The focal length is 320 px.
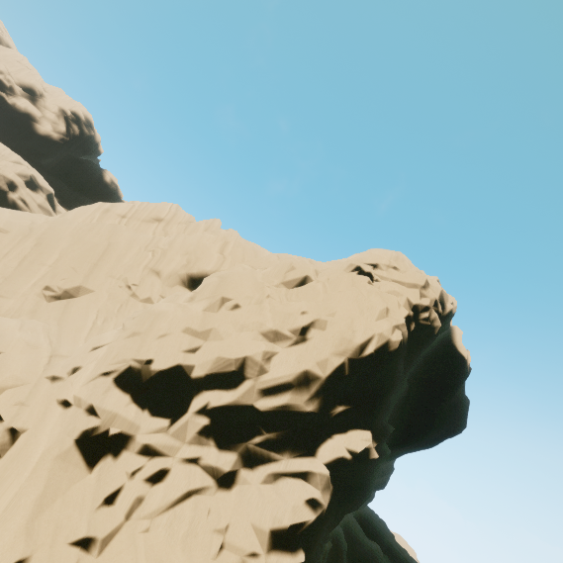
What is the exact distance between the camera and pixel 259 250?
81.0ft

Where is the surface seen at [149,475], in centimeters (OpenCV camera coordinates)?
(-454, 670, 1102)

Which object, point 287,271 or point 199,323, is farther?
point 287,271

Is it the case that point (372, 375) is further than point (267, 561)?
Yes

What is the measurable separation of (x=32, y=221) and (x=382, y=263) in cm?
2512

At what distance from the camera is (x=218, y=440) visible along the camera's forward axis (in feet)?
38.5

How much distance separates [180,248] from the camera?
23.5 metres

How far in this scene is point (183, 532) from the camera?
10178 mm

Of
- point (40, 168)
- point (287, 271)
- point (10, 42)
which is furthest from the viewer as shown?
point (10, 42)

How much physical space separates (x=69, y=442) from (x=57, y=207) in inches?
2841

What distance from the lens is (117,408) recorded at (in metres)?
11.6

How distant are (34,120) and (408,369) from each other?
300 ft

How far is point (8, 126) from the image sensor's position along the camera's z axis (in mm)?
65824

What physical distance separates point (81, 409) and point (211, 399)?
4.52 meters

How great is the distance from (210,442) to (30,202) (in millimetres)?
66057

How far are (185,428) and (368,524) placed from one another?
36.6m

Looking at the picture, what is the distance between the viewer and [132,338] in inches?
510

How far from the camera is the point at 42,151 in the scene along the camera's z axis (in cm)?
7343

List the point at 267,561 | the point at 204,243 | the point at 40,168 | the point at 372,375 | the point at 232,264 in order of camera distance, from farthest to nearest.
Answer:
the point at 40,168
the point at 204,243
the point at 232,264
the point at 372,375
the point at 267,561

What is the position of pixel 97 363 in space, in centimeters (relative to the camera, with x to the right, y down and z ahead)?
(-721, 322, 1243)

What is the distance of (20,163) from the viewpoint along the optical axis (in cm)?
5904

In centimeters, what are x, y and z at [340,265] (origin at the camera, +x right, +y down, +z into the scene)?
(317, -84, 1688)

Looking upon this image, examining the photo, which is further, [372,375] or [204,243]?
[204,243]
